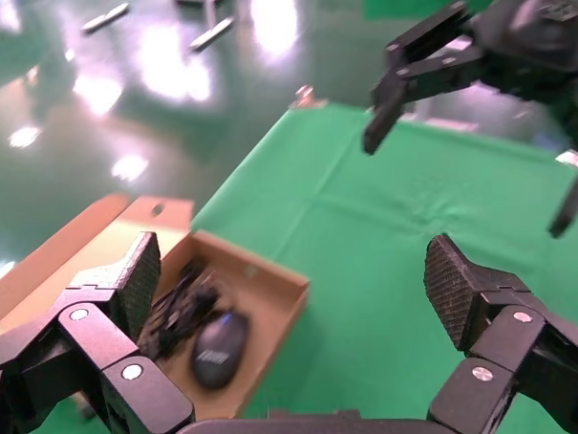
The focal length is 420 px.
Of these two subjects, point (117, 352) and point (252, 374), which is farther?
point (252, 374)

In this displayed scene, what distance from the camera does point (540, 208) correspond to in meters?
0.69

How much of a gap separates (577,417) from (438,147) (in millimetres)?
757

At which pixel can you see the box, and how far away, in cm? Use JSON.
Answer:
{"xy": [282, 287], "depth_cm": 54.6}

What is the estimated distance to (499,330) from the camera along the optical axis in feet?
0.33

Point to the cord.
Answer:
(181,301)

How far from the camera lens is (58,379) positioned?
3.84 inches

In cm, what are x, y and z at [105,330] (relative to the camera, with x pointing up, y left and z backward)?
(-2.7, 4.4, -9.7)

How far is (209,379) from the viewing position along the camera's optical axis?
45.6cm

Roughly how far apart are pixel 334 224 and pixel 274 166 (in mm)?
172

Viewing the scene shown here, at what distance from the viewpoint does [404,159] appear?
781 mm

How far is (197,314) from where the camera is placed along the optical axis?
52.6 centimetres

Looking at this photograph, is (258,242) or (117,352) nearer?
(117,352)

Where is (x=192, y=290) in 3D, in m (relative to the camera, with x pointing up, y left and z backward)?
(-0.099, 0.131, -0.555)

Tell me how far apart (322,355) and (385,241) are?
21.3 cm

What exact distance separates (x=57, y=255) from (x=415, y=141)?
66.1 centimetres

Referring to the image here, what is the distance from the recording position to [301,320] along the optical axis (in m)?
0.55

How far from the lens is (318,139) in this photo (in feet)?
2.69

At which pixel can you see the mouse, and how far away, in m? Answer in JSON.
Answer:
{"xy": [219, 346], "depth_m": 0.475}

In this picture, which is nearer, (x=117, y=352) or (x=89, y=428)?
(x=117, y=352)
